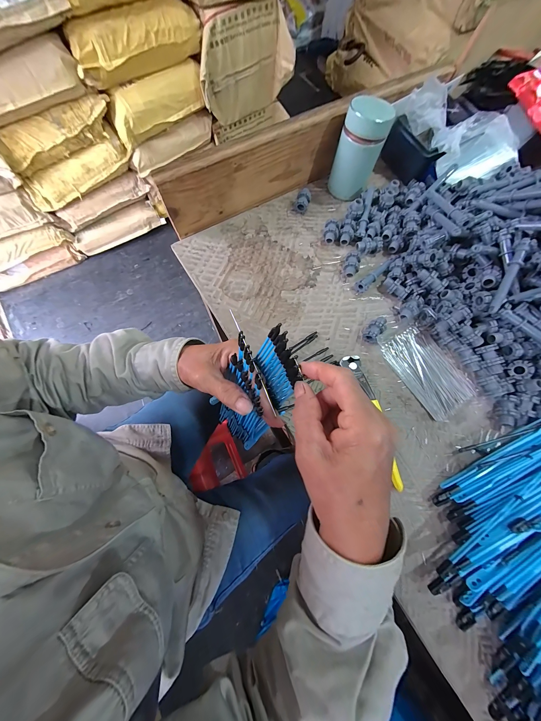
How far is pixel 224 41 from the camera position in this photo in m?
0.896

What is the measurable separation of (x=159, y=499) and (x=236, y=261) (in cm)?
37.0

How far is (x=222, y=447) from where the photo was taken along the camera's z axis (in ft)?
3.279

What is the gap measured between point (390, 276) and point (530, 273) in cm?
16.7

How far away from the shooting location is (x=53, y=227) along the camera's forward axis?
3.448ft

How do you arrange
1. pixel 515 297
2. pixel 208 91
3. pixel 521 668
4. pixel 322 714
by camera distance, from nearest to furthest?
1. pixel 322 714
2. pixel 521 668
3. pixel 515 297
4. pixel 208 91

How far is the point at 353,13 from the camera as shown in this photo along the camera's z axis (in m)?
1.351

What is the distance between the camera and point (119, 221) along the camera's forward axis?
3.820 ft

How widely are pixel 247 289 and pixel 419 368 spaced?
0.889ft

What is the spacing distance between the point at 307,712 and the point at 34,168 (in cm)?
145.5

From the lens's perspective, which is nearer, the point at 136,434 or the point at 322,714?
the point at 322,714

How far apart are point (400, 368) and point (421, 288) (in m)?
0.122

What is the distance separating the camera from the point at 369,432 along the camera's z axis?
0.506ft

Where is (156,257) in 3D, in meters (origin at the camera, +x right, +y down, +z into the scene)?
(-0.568, -0.514, 1.258)

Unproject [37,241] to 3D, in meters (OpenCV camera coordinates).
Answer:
(-0.970, -0.495, 1.053)

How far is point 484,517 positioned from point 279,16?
158.0cm

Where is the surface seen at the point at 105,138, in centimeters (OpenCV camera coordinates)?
(-61.6, -83.0, 94.6)

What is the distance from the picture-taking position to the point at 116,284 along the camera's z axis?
1190 mm

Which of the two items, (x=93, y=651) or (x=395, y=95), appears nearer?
(x=93, y=651)

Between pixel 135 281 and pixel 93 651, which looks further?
pixel 135 281

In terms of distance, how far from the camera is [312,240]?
16.24 inches

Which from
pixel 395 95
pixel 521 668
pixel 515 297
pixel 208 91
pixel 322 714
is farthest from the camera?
pixel 208 91

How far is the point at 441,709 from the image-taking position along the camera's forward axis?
696mm
